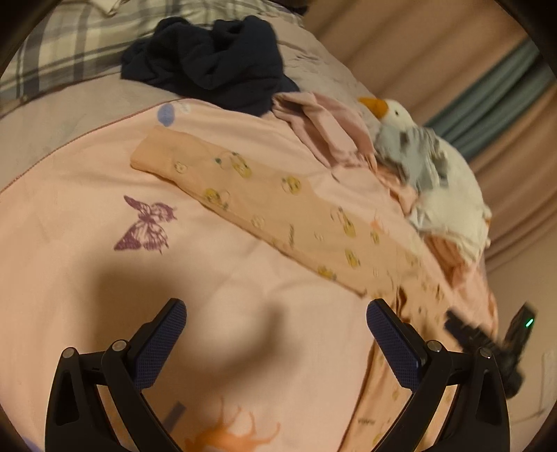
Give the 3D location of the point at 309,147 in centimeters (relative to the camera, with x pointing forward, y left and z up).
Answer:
(34.0, -5.4, 15.6)

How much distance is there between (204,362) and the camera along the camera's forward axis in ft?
0.42

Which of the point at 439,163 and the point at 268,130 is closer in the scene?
the point at 268,130

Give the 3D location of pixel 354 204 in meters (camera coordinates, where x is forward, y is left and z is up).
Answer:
(0.331, -0.124, 0.056)

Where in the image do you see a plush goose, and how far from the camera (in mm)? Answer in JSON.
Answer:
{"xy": [424, 155], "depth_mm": 479}

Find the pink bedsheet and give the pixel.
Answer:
(87, 208)

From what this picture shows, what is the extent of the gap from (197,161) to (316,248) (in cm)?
15.8

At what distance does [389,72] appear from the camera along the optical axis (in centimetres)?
80.0

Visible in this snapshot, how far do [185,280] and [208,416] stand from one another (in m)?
0.10

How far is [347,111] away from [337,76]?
540mm

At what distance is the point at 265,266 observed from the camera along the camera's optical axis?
0.19 meters

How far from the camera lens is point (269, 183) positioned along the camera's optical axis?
0.24m

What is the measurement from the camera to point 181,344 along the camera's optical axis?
0.12m

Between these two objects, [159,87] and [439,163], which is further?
[439,163]

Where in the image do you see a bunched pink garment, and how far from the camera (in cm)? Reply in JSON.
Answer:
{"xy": [323, 128], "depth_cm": 31.8}

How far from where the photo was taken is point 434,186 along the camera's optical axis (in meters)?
0.46

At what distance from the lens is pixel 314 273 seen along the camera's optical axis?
0.22 metres

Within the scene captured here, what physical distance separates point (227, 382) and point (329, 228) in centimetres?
20.9

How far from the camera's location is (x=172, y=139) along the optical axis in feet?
0.66

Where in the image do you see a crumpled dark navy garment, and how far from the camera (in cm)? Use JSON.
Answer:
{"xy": [209, 63], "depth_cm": 20.0}
